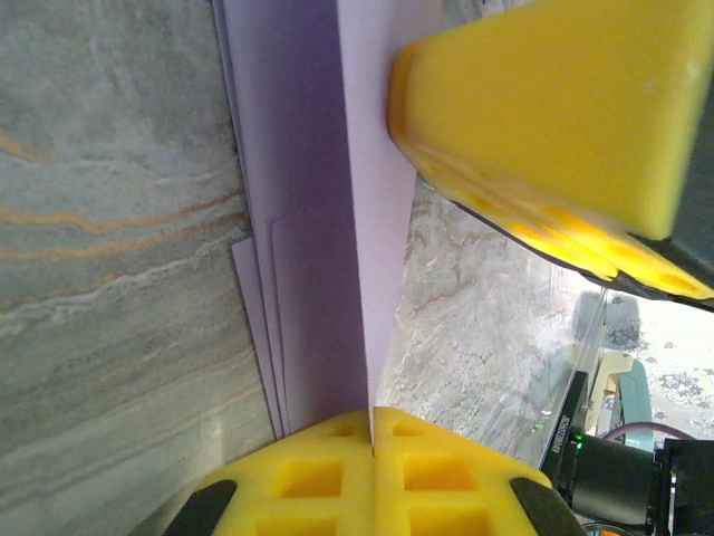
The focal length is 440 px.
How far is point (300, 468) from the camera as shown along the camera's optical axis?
0.07m

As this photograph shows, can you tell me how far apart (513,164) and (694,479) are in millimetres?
349

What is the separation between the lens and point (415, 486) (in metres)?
0.07

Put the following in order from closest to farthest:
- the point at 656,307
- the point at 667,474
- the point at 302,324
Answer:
the point at 302,324 < the point at 667,474 < the point at 656,307

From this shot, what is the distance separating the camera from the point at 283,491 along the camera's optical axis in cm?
7.0

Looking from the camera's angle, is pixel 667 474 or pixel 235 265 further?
pixel 667 474

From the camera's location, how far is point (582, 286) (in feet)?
1.30

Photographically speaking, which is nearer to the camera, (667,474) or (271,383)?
(271,383)

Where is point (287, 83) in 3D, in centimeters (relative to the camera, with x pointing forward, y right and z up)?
(6.8, -1.2, 2.9)

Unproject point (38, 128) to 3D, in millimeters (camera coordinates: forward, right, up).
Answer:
(46, -35, 15)

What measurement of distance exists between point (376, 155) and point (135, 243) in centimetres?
4.4

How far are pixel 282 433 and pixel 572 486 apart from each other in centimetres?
33.3

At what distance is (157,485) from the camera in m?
0.06

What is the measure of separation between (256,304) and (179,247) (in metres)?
0.02

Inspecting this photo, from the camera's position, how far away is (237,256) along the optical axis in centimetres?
6.9

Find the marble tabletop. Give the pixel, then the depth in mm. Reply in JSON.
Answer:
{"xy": [100, 225], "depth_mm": 53}

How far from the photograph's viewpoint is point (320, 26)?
68mm

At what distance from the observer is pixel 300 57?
0.07 meters
